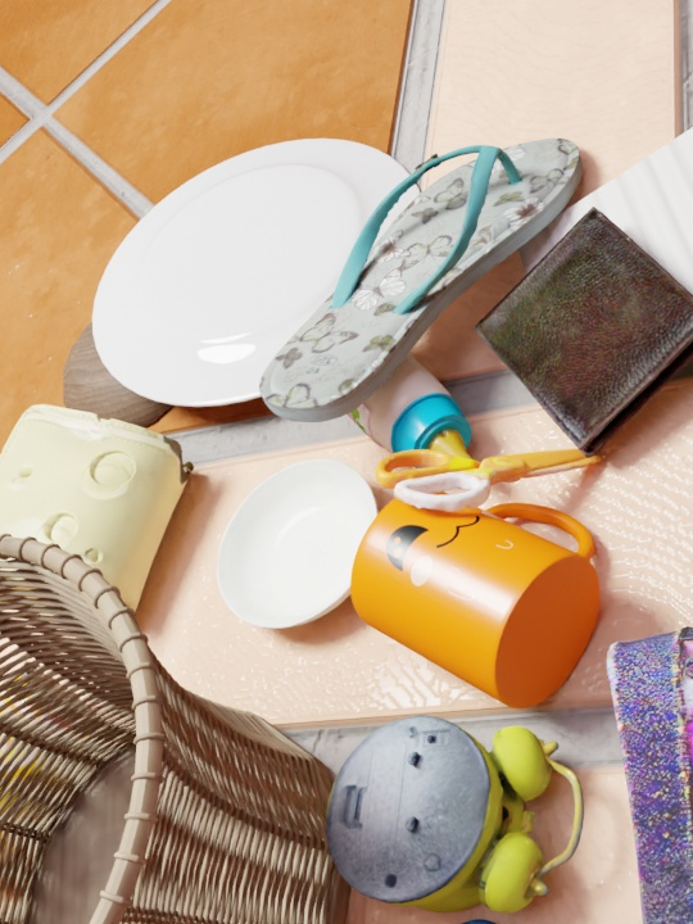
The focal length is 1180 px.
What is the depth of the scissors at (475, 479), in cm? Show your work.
Edges: (377, 463), (598, 462)
Actual span parallel to the image plane ≈ 11.3 cm
Apparent span = √((598 − 377)² + (463 − 462)²) = 221 px
Distance from the camera = focal length × actual span / apparent span = 1180 × 11.3 / 221 = 60.3 cm
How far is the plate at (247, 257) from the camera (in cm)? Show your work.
Edges: (338, 139), (152, 401)
Actual span parallel to the image plane ≈ 21.7 cm
Apparent span = √((338 − 152)² + (401 − 139)²) = 321 px
Distance from the camera = focal length × actual span / apparent span = 1180 × 21.7 / 321 = 79.8 cm
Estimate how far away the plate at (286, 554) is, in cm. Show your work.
Edges: (296, 463), (296, 627)
Actual span parallel to the image plane ≈ 9.3 cm
Apparent span = 627 − 463 = 164 px
Distance from the camera = focal length × actual span / apparent span = 1180 × 9.3 / 164 = 66.9 cm
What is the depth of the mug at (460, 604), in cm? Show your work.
Edges: (350, 599), (600, 599)
Actual span parallel to the image plane ≈ 12.4 cm
Apparent span = 600 − 350 = 250 px
Distance from the camera = focal length × actual span / apparent span = 1180 × 12.4 / 250 = 58.5 cm
